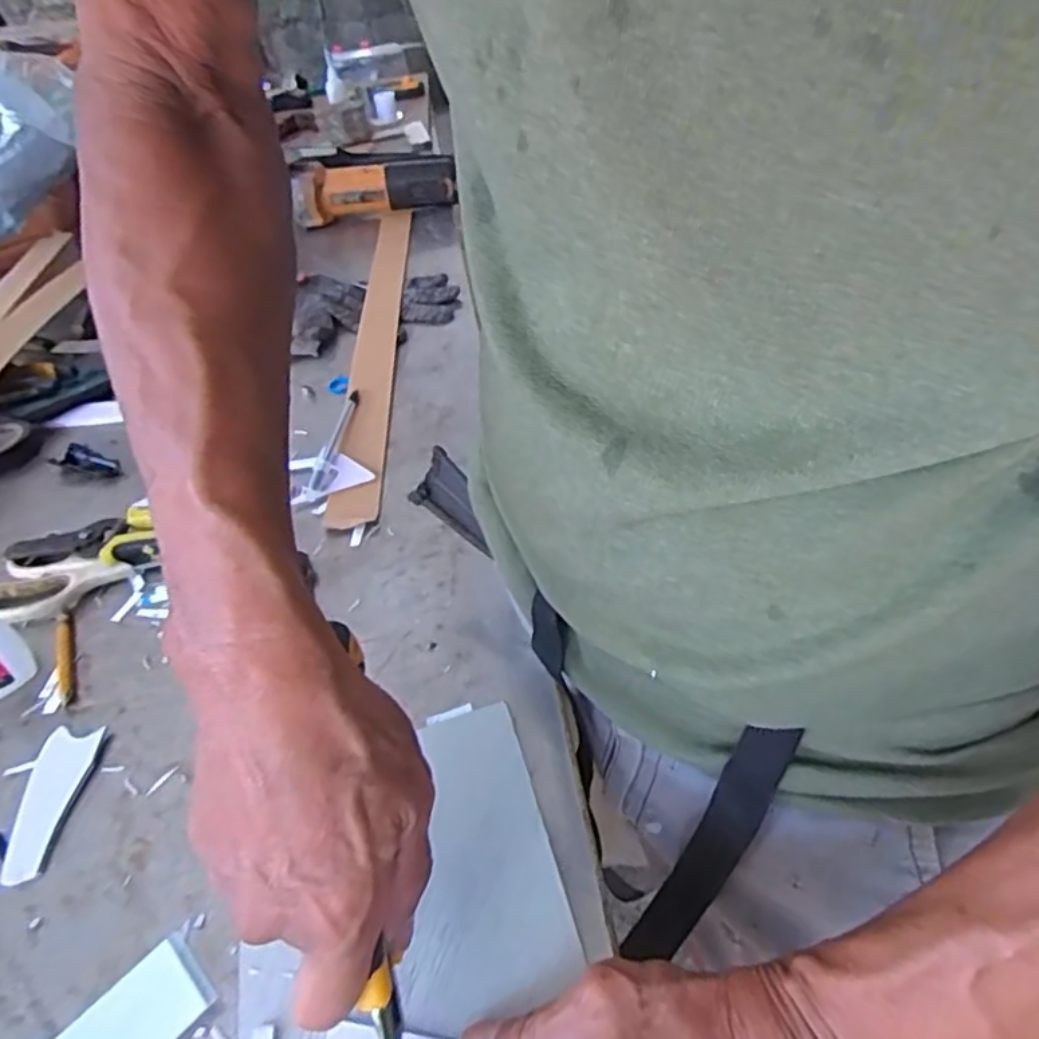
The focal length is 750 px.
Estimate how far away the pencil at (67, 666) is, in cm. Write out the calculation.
Edge pixels: (64, 612), (67, 708)
Physical span across the line of sight ≈ 5.9 cm
Span in pixels = √((67 − 64)² + (708 − 612)²) = 96 px
Distance from the camera = focal length × physical span / span in pixels = 750 × 5.9 / 96 = 46.1 cm
